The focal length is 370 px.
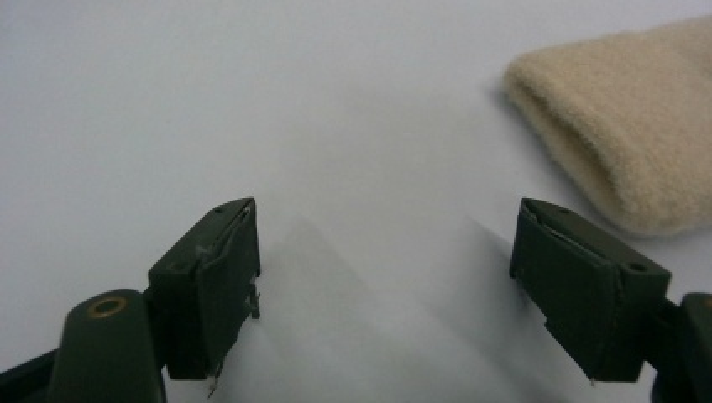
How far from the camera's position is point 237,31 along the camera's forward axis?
0.518 feet

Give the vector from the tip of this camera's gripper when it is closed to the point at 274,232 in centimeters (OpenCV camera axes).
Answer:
(-3.4, 0.3, 0.2)

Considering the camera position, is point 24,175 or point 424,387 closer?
point 424,387

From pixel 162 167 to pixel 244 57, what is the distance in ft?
0.188

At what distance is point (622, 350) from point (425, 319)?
0.158 feet

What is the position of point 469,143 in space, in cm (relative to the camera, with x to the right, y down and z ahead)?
(4.1, -2.0, 13.0)

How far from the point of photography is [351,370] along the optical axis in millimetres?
96

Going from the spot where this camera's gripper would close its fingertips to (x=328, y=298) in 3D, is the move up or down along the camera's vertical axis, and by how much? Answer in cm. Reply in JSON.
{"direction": "down", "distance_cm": 2.1}

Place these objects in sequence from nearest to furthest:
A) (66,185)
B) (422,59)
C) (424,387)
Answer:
(424,387), (66,185), (422,59)

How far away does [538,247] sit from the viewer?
0.262 ft

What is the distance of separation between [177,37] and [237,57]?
0.031 m

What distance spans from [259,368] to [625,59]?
147 millimetres

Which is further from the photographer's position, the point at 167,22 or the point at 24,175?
the point at 167,22

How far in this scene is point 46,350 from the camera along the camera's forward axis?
97mm

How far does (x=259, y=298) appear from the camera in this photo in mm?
104

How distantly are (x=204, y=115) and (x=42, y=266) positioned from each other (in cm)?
6.9

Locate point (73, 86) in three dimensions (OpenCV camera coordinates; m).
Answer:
(-0.111, -0.045, 0.143)

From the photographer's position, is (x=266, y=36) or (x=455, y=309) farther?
(x=266, y=36)

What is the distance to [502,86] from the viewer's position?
0.467ft

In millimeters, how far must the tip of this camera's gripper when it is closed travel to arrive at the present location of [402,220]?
7

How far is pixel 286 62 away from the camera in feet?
0.488

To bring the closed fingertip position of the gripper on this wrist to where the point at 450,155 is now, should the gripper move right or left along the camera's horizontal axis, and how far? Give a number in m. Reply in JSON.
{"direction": "right", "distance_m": 0.024}

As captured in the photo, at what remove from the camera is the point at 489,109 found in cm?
13.7

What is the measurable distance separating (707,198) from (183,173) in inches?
6.00

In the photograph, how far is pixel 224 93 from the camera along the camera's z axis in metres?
0.141

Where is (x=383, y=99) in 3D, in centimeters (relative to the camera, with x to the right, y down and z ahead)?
(1.1, -3.9, 13.9)

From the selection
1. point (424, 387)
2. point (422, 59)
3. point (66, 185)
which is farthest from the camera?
point (422, 59)
